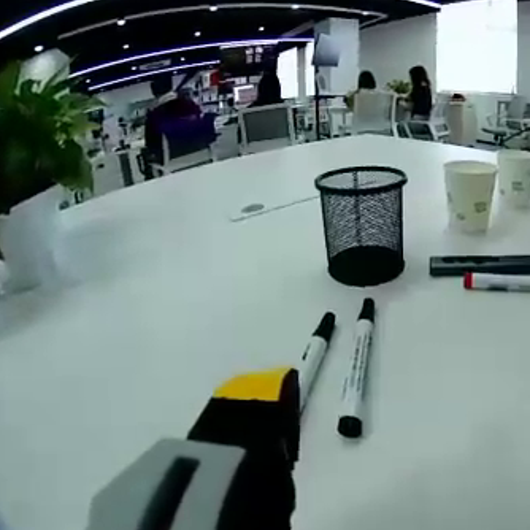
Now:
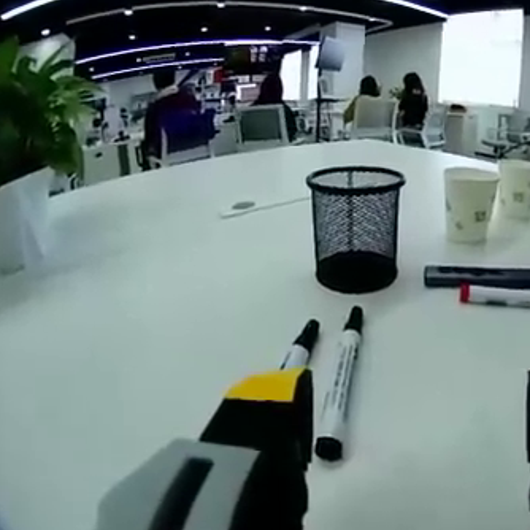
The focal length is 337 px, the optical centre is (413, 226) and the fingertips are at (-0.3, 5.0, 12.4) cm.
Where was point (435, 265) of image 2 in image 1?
[439, 256]
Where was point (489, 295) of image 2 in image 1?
[491, 282]
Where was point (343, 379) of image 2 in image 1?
[360, 364]
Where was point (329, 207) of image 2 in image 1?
[337, 207]
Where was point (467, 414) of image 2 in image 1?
[474, 392]
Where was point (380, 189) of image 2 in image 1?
[384, 188]
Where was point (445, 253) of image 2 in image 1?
[448, 243]
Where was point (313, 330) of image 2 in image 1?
[329, 322]
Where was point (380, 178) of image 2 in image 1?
[383, 177]
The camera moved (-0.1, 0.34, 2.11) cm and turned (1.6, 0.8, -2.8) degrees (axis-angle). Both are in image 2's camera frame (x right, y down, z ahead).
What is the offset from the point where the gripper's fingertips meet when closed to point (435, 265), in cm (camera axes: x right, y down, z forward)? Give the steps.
Same point in image 1: (439, 256)
Lens distortion: small
Without the rotation = (439, 256) rotated by (-1.6, -0.8, 2.8) degrees = (433, 267)
Disparity in x = 433 - 435 = -2 px, too small to triangulate
Estimated depth ~ 32.9 cm
Right of the camera = (x - centre x) * depth / focal length = (435 - 413) * 32.9 / 337 = 2.1 cm
Down from the camera = (y - centre y) * depth / focal length = (265 - 226) * 32.9 / 337 = 3.8 cm
From the fingertips = (right, down, depth) - fingertips = (2.1, 3.8, 32.9) - (-0.3, 5.0, 12.4) = (2.4, -1.2, 20.5) cm
If I closed now, would that point be between the fingertips? no
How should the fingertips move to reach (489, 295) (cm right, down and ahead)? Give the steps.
Same point in image 1: (491, 282)
Lens distortion: small
Without the rotation = (491, 282) rotated by (-1.6, -0.8, 2.8) degrees = (483, 295)
Disparity in x = 483 - 489 = -6 px, too small to triangulate
Estimated depth ~ 28.7 cm
Right of the camera ~ 6.7 cm
Down from the camera ~ 6.1 cm
From the fingertips = (right, down, depth) - fingertips = (6.7, 6.1, 28.7) - (-0.3, 5.0, 12.4) = (7.0, 1.1, 16.3) cm
If I closed now, would that point be between the fingertips? no
